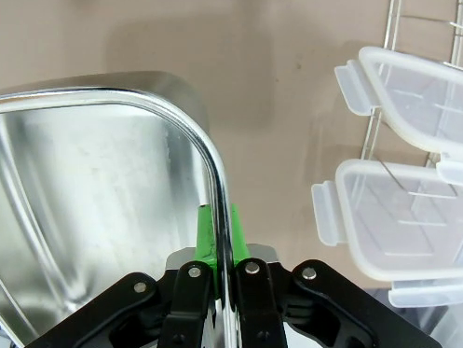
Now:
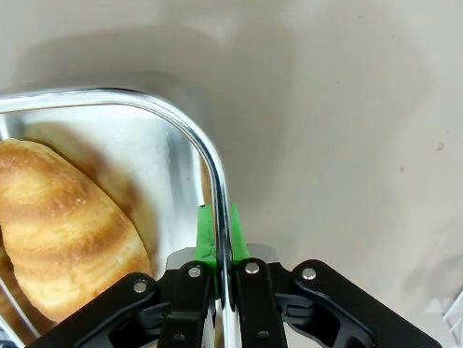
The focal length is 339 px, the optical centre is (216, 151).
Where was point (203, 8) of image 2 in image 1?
[167, 6]
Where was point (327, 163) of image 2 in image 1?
[232, 78]
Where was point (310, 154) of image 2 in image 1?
[223, 73]
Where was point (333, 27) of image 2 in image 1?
[227, 9]
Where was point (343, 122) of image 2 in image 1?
[237, 55]
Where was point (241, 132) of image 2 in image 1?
[187, 63]
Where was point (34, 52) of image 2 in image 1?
[84, 29]
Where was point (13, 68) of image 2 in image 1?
[70, 38]
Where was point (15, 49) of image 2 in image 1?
[72, 28]
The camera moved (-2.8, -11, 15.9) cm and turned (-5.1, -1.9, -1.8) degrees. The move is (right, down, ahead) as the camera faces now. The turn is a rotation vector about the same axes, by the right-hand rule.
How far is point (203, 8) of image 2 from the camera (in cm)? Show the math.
Match in image 1: (167, 6)
Lens distortion: too large to triangulate
Estimated depth ≈ 14.3 cm
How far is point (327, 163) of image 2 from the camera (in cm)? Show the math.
Match in image 1: (232, 78)
Lens distortion: small
Without the rotation = (232, 78) rotated by (5.1, 1.9, 1.8) degrees = (247, 46)
Shift in y = 46 - 163 = -117 px
Pixels from centre = 46 - 151 = -105 px
Depth = (focal length * move down - pixels from centre * move ahead) / shift = (339 * (-11) - (-105) * 15.9) / (-117) = (-3729 - (-1669.5)) / (-117) = -2059.5 / (-117) = 17.6 cm
